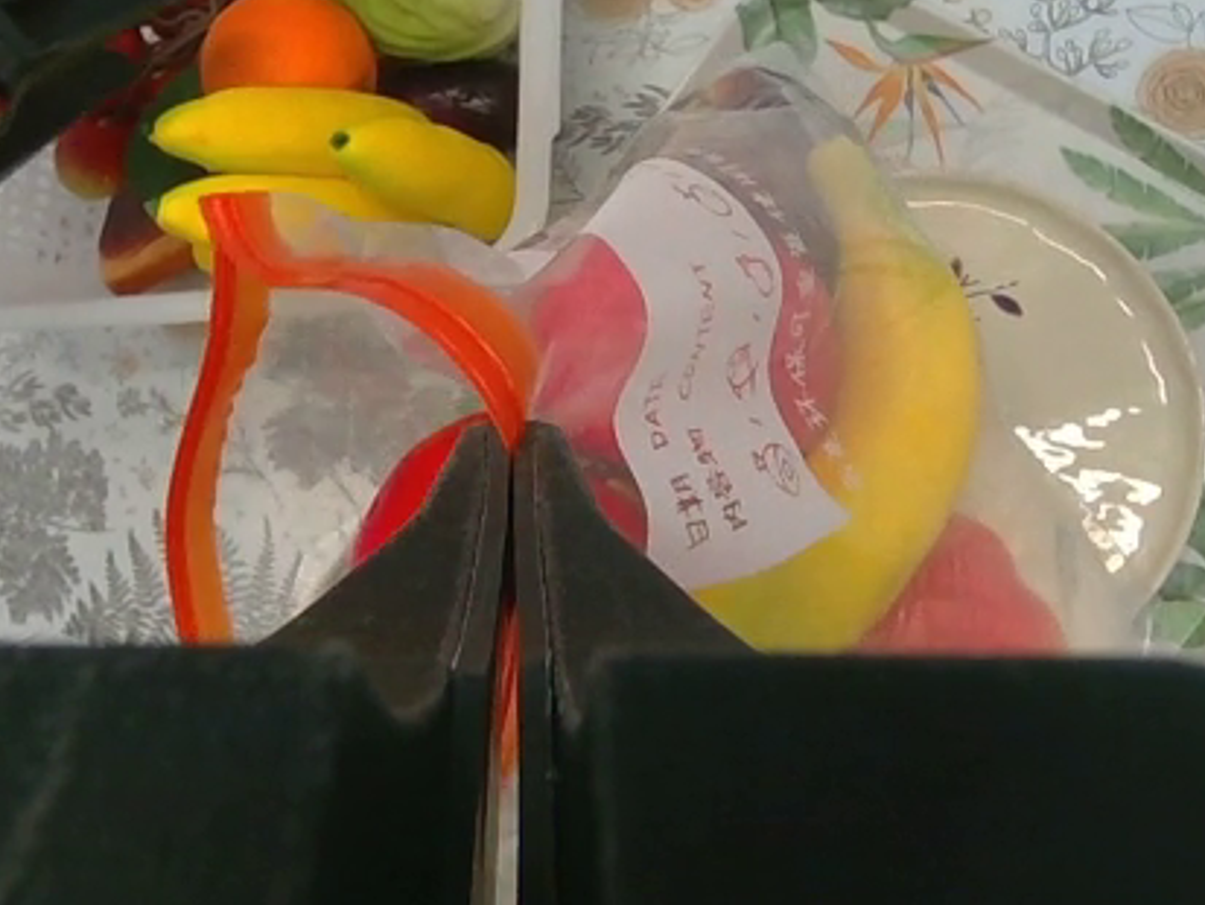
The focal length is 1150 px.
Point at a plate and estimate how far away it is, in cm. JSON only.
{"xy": [1092, 372], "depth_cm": 44.0}
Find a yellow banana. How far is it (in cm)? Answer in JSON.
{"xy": [891, 459], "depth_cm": 22.2}
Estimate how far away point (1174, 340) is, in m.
0.427
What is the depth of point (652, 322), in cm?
19.3
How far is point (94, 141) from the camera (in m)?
0.571
